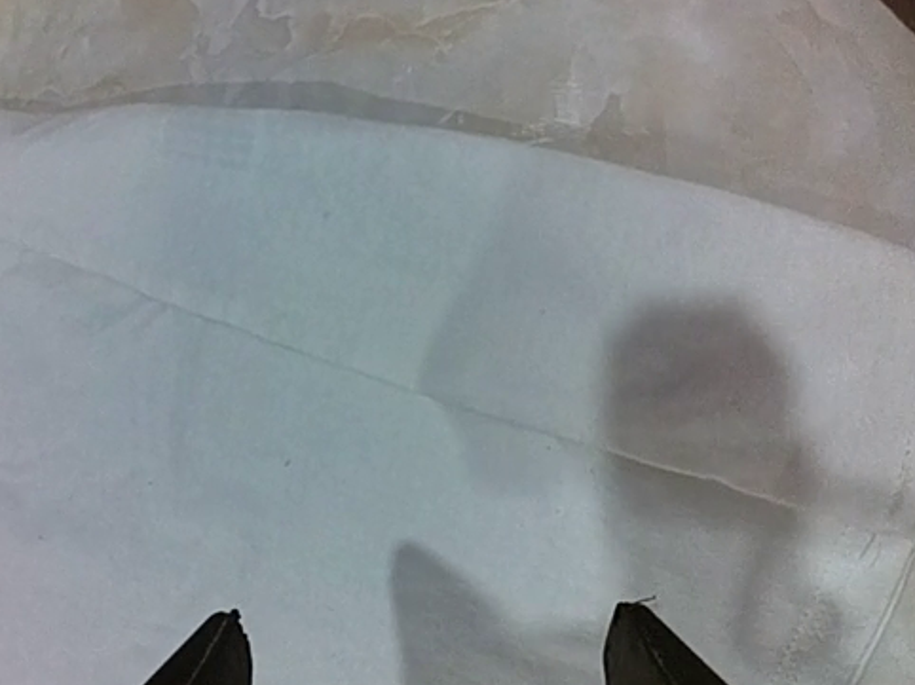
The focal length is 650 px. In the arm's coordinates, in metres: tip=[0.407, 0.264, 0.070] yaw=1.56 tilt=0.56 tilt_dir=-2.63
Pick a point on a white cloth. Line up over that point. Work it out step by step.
White cloth: at (310, 372)
Going straight down, the gripper lands at: (499, 539)
Offset right in the picture ≈ -0.048 m
Offset up in the picture ≈ 0.040 m
Picture right, in the arm's axes = (cos(yaw), sin(yaw)) = (cos(1.56), sin(1.56)) = (0.011, 1.000)
Picture up, in the arm's axes = (-sin(yaw), cos(yaw)) = (-1.000, 0.011)
Move = offset right · picture right + offset up · picture up = -0.048 · (0.011, 1.000) + 0.040 · (-1.000, 0.011) = (-0.041, -0.048) m
New position = tip + move = (0.407, 0.264) + (-0.041, -0.048) = (0.366, 0.216) m
Length of the move = √((-0.041)² + (-0.048)²) = 0.063 m
Lined up before the move (within 0.02 m)? 0.063 ≥ 0.02, so no
